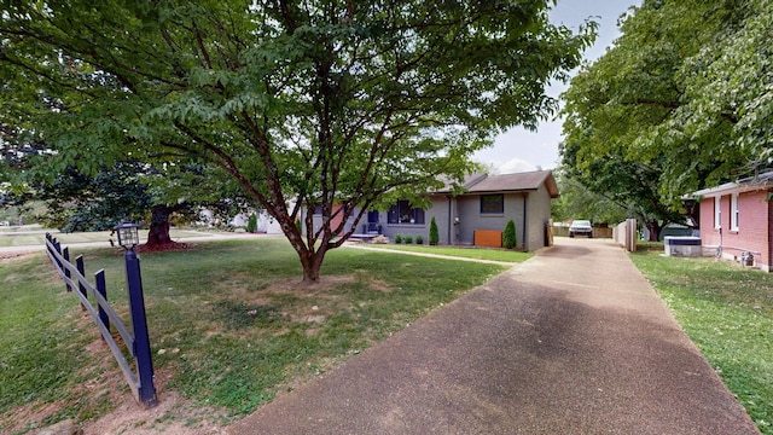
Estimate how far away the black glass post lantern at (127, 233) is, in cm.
326.4
